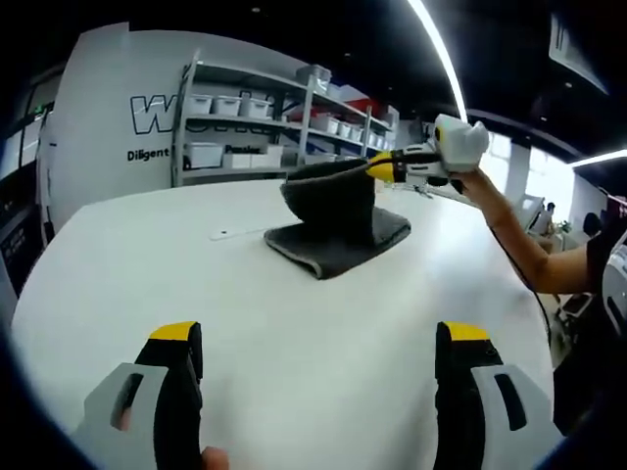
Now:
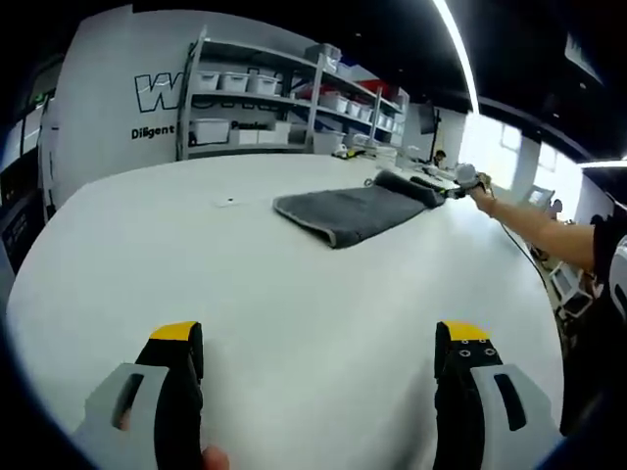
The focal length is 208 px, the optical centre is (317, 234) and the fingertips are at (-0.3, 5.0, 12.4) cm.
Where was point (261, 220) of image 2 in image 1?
[252, 253]
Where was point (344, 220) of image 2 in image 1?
[329, 253]
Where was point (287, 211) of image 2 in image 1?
[277, 244]
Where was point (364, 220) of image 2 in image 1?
[349, 252]
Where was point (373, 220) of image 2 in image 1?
[357, 251]
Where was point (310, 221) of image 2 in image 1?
[298, 254]
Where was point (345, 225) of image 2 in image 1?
[330, 258]
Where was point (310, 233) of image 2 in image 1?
[298, 266]
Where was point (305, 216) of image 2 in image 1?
[293, 249]
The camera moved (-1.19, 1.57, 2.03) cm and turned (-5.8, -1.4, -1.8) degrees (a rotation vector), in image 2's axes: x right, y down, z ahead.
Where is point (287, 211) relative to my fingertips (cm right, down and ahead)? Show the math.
In image 1: (277, 244)
Lens distortion: small
With the camera's turn undone = (277, 244) rotated by (5.8, 1.4, 1.8) degrees = (282, 222)
Shift in y = 222 - 211 = 11 px
Pixels from centre = 222 - 234 = -12 px
Depth = (focal length × move down - pixels from centre × move ahead) / shift = (208 × 1.57 - (-12) × 2.03) / 11 = (326.56 - (-24.36)) / 11 = 350.92 / 11 = 31.9 cm
Right of the camera = (x - centre x) × depth / focal length = (287 - 317) × 31.9 / 208 = -4.6 cm
Down from the camera = (y - centre y) × depth / focal length = (211 - 234) × 31.9 / 208 = -3.5 cm
Offset = (right, down, depth) - fingertips = (-4.6, -3.5, 31.9) - (-0.3, 5.0, 12.4) = (-4.3, -8.5, 19.5) cm
Between the fingers? no
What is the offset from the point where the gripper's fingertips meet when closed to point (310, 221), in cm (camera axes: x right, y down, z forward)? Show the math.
In image 1: (298, 254)
Lens distortion: small
With the camera's turn undone = (298, 254) rotated by (5.8, 1.4, 1.8) degrees = (303, 232)
Shift in y = 232 - 221 = 11 px
Pixels from centre = 232 - 234 = -2 px
Depth = (focal length × move down - pixels from centre × move ahead) / shift = (208 × 1.57 - (-2) × 2.03) / 11 = (326.56 - (-4.06)) / 11 = 330.62 / 11 = 30.1 cm
Right of the camera = (x - centre x) × depth / focal length = (310 - 317) × 30.1 / 208 = -1.0 cm
Down from the camera = (y - centre y) × depth / focal length = (221 - 234) × 30.1 / 208 = -1.9 cm
Offset = (right, down, depth) - fingertips = (-1.0, -1.9, 30.1) - (-0.3, 5.0, 12.4) = (-0.7, -6.9, 17.7) cm
Between the fingers? no
